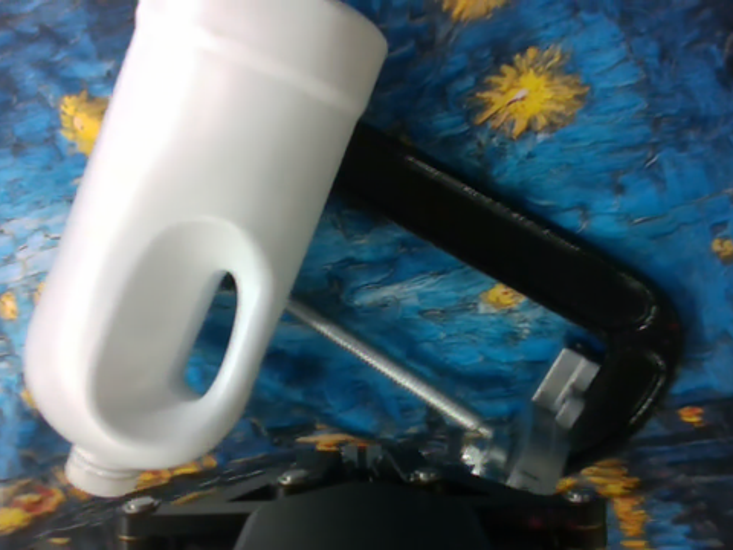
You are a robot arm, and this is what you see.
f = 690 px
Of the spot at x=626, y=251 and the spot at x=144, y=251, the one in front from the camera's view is the spot at x=144, y=251.
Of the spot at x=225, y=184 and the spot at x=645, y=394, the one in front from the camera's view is the spot at x=225, y=184.
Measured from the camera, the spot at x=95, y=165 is 35 cm away.
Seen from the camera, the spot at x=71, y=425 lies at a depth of 36 cm.
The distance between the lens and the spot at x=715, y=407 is 40 cm.
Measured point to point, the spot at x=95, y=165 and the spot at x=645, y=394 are 32 cm apart.
